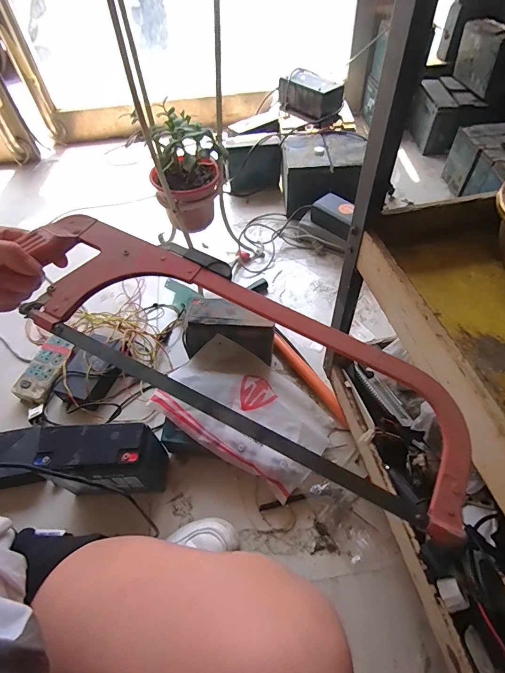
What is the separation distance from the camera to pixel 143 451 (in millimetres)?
595

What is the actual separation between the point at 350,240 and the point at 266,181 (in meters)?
0.85

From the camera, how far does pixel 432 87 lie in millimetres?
1370

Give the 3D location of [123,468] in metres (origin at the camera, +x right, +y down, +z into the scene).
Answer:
(-0.208, 0.214, 0.588)

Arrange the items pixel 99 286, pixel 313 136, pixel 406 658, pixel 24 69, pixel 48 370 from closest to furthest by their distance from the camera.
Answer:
pixel 99 286, pixel 406 658, pixel 48 370, pixel 313 136, pixel 24 69

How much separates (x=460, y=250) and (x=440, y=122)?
102.2 centimetres

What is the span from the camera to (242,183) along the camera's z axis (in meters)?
1.23

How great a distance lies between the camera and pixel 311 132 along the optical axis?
1.16m

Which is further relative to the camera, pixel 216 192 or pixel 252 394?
pixel 216 192

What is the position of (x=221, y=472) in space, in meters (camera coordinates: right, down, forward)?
(-0.061, 0.266, 0.713)

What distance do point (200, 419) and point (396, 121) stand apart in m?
0.55

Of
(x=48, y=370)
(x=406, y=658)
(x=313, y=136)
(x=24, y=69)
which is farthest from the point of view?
(x=24, y=69)

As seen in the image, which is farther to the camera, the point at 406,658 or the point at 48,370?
the point at 48,370

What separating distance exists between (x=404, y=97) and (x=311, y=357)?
60.0cm

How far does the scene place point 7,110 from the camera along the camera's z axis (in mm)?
1320

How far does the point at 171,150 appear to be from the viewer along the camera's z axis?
2.589 ft

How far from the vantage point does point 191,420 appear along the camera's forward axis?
0.68 meters

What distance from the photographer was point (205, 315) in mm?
724

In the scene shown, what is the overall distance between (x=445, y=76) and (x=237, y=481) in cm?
155.8

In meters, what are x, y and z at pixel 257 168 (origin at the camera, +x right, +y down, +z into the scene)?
(0.016, -0.557, 1.204)

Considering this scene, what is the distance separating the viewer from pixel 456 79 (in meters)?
1.29

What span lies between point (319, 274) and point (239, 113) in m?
0.95
